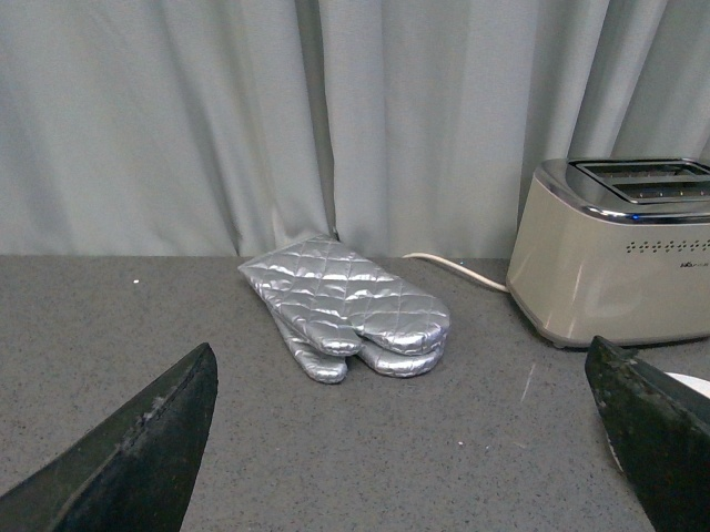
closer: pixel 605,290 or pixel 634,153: pixel 605,290
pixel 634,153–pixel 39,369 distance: 0.79m
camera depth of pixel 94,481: 0.06m
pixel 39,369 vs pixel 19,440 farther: pixel 39,369
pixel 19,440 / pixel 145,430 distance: 0.44m
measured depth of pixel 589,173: 0.48m
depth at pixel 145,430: 0.07m
